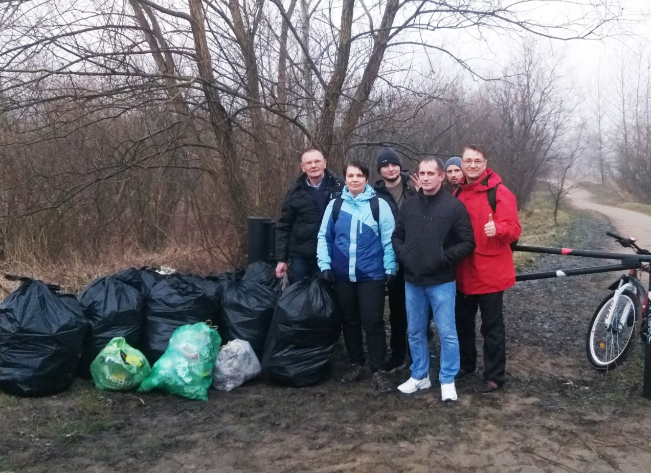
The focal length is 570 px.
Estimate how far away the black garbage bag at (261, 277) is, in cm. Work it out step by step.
Endpoints: (246, 269), (281, 281)
Real size ≈ 31.0 cm
Size in the image = sqrt((281 - 246)^2 + (281 - 269)^2) = 37 px
Distance = focal length * real size / size in the image = 570 * 31.0 / 37 = 477.6 cm
